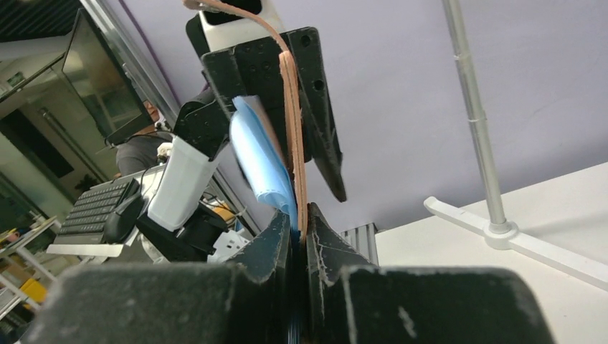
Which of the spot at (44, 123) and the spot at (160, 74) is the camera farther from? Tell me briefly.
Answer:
Probably the spot at (44, 123).
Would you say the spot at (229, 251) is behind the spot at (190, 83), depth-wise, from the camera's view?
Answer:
no
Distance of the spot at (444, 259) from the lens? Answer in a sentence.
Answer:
It's about 60.2 centimetres away.
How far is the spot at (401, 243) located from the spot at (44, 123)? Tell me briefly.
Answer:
approx 532.2 centimetres
